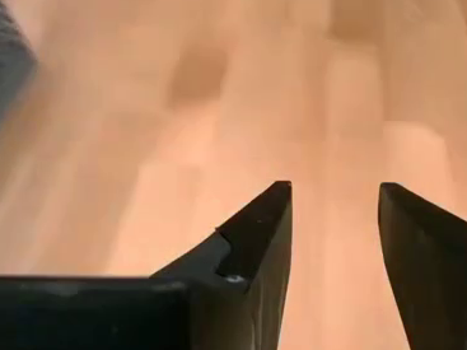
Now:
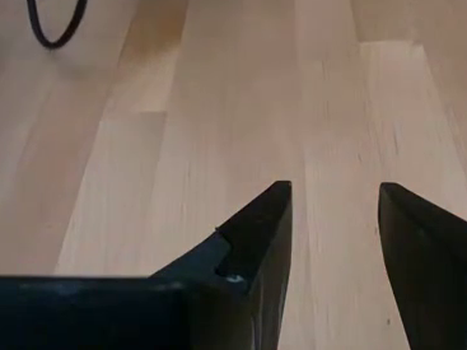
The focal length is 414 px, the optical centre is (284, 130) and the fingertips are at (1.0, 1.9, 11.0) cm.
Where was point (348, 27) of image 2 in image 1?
[375, 103]
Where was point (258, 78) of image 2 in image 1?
[289, 145]
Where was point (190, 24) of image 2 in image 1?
[230, 81]
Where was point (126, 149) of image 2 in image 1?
[163, 198]
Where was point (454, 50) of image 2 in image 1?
out of view
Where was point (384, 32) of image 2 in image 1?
[409, 113]
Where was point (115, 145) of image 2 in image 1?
[153, 193]
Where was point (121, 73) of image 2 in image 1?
[163, 119]
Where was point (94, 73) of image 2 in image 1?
[138, 115]
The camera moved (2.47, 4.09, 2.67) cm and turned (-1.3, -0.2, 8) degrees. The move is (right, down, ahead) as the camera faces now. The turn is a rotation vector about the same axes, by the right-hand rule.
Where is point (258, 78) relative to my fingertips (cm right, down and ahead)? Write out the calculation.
Same point in image 1: (289, 145)
Lens distortion: small
With the camera's turn undone = (289, 145) rotated by (1.3, 0.2, -8) degrees = (292, 135)
Shift in y = 135 - 78 = 57 px
Pixels from centre = 135 - 130 = 5 px
Depth = (focal length · move down - pixels from centre · move ahead) / shift = (414 · 4.09 - 5 · 2.67) / 57 = (1693.26 - 13.35) / 57 = 1679.91 / 57 = 29.5 cm
Right of the camera = (x - centre x) · depth / focal length = (258 - 284) · 29.5 / 414 = -1.9 cm
Down from the camera = (y - centre y) · depth / focal length = (78 - 130) · 29.5 / 414 = -3.7 cm
From the fingertips = (right, down, depth) - fingertips = (-1.9, -3.7, 29.5) - (1.0, 1.9, 11.0) = (-2.9, -5.6, 18.5) cm
Between the fingers? no
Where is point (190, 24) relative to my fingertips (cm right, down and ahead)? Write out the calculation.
Same point in image 1: (230, 81)
Lens distortion: small
With the camera's turn undone = (230, 81) rotated by (1.3, 0.2, -8) degrees = (224, 79)
Shift in y = 79 - 24 = 55 px
Pixels from centre = 79 - 130 = -51 px
Depth = (focal length · move down - pixels from centre · move ahead) / shift = (414 · 4.09 - (-51) · 2.67) / 55 = (1693.26 - (-136.17)) / 55 = 1829.43 / 55 = 33.3 cm
Right of the camera ≈ -7.7 cm
Down from the camera ≈ -8.6 cm
From the fingertips = (right, down, depth) - fingertips = (-7.7, -8.6, 33.3) - (1.0, 1.9, 11.0) = (-8.7, -10.5, 22.3) cm
Between the fingers? no
